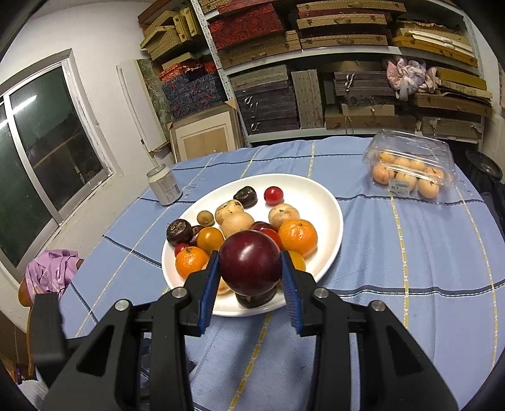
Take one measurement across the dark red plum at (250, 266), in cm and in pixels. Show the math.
Actual size ≈ 3.9 cm
Opposite edges: (246, 230), (254, 296)
Apparent size = √((254 - 246)² + (296 - 230)²) = 66 px
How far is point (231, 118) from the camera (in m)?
1.20
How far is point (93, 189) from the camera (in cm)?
106.4
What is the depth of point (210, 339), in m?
0.18
